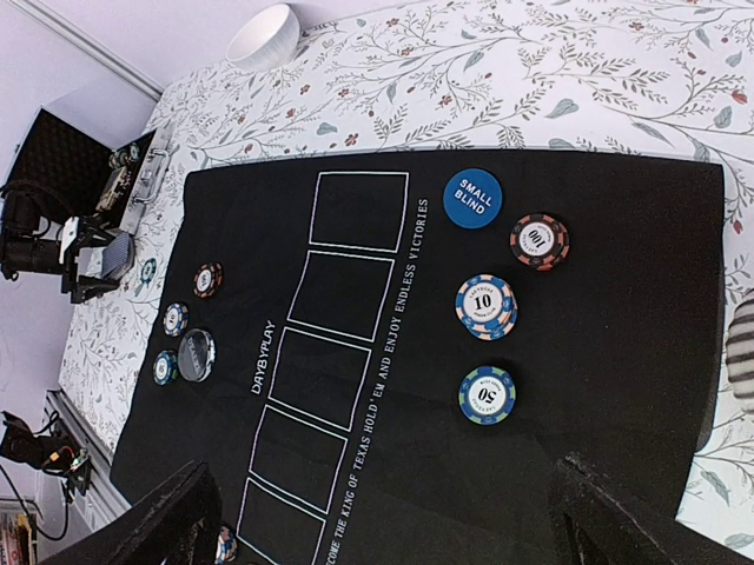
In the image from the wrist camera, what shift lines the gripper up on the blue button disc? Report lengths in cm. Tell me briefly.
7.3 cm right and 1.4 cm up.
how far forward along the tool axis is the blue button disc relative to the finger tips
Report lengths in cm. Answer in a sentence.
I'd say 24.3 cm.
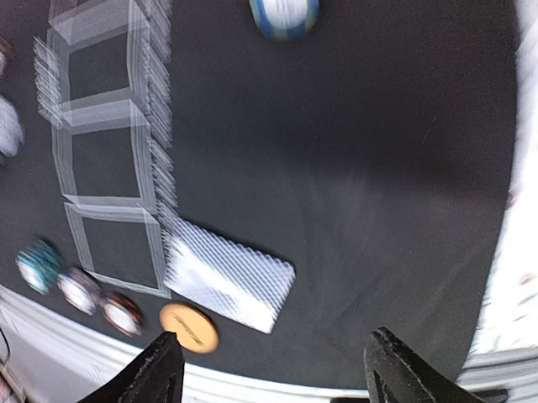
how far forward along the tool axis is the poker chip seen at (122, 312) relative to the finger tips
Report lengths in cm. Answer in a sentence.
I'd say 10.9 cm.
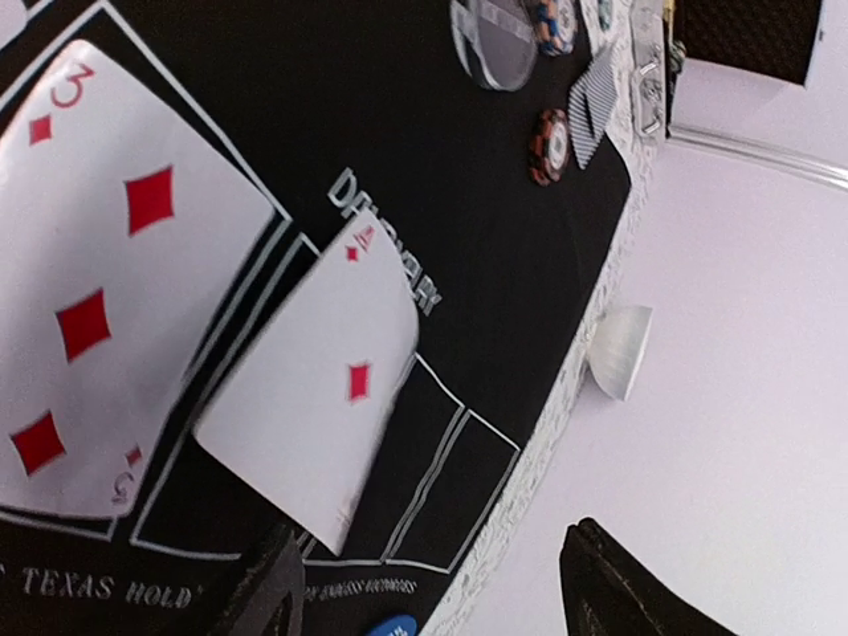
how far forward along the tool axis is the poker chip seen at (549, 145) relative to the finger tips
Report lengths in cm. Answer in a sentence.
I'd say 17.3 cm.
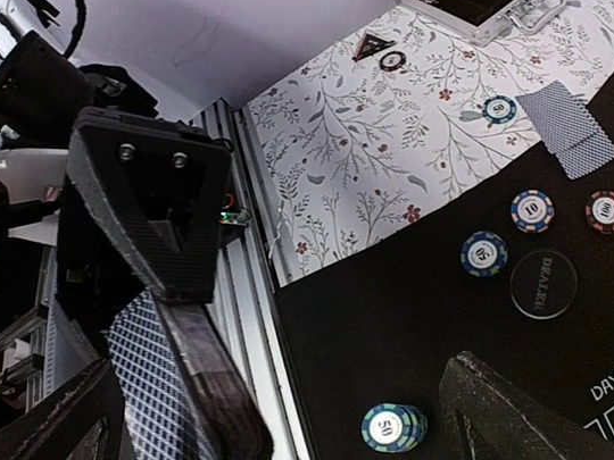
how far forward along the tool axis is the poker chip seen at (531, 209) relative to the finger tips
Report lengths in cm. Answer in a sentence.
I'd say 19.6 cm.
